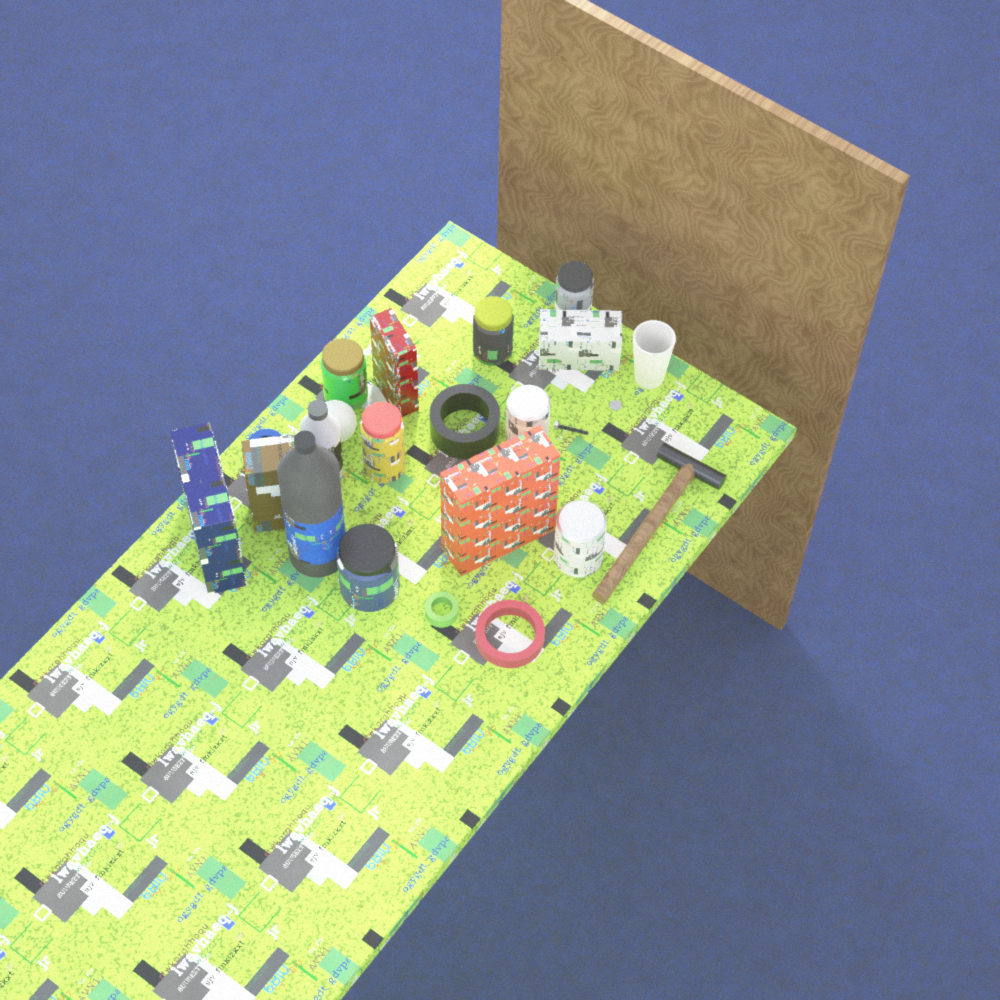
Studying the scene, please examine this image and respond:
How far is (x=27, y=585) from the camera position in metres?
4.115

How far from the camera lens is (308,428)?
3.082 m

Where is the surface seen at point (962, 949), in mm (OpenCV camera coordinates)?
(837, 814, 3746)

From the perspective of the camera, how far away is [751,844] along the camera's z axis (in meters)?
3.847

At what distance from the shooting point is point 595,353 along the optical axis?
327.4 centimetres

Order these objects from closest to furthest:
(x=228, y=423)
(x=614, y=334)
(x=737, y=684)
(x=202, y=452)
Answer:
1. (x=202, y=452)
2. (x=614, y=334)
3. (x=737, y=684)
4. (x=228, y=423)

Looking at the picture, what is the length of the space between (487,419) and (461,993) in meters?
1.100

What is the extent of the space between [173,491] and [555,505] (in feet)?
4.484

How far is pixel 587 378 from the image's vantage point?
330.6 centimetres

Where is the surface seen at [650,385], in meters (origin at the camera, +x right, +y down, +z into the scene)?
(0.239, -0.182, 3.287)

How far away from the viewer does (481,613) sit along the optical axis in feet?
10.013

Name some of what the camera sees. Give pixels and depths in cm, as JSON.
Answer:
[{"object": "jar", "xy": [344, 372], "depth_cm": 317.2}, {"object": "cup", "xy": [652, 352], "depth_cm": 329.1}]

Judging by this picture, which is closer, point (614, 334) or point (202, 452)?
point (202, 452)

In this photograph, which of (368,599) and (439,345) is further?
(439,345)

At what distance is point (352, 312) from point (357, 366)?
4.340ft

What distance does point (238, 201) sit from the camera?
4.637 meters

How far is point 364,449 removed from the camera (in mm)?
3136

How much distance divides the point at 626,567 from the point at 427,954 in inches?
39.60
